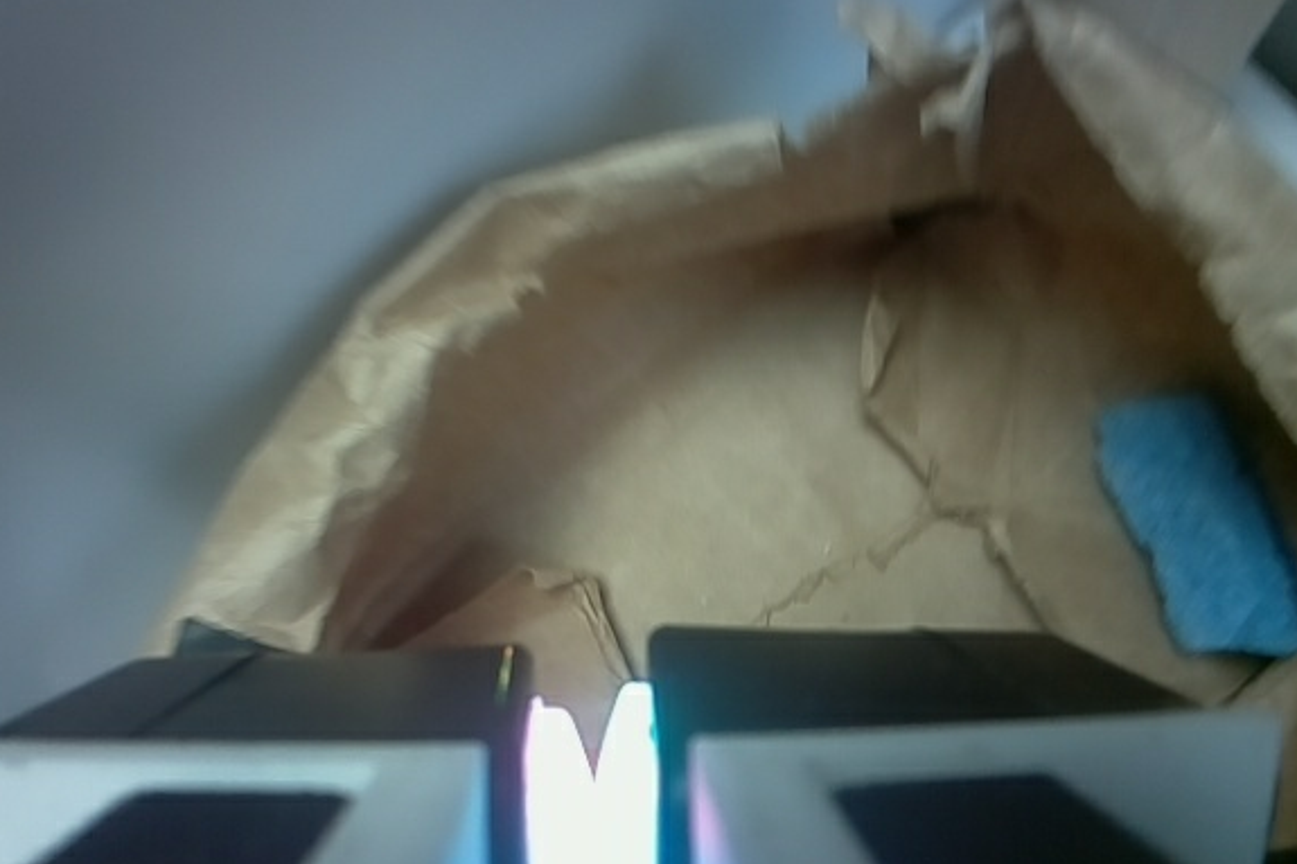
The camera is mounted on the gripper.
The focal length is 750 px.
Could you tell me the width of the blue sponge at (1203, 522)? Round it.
0.03 m.
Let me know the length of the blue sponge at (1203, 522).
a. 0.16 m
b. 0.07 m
b
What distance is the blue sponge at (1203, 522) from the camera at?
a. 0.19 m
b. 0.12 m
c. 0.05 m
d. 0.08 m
a
